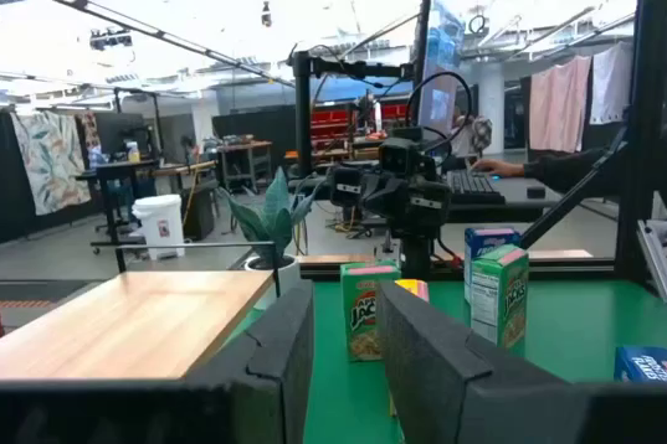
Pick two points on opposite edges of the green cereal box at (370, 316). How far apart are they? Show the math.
Actual span ≈ 12.7 cm
Endpoints: (370, 263), (370, 360)
Span in the image = 360 − 263 = 97 px
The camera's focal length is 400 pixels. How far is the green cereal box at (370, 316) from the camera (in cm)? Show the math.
Distance from the camera = focal length × actual span / span in the image = 400 × 12.7 / 97 = 52.4 cm
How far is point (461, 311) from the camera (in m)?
0.634
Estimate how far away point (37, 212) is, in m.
5.390
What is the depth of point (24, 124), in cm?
521.7
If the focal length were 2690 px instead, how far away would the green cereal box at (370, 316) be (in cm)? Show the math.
Distance from the camera = focal length × actual span / span in the image = 2690 × 12.7 / 97 = 352.2 cm
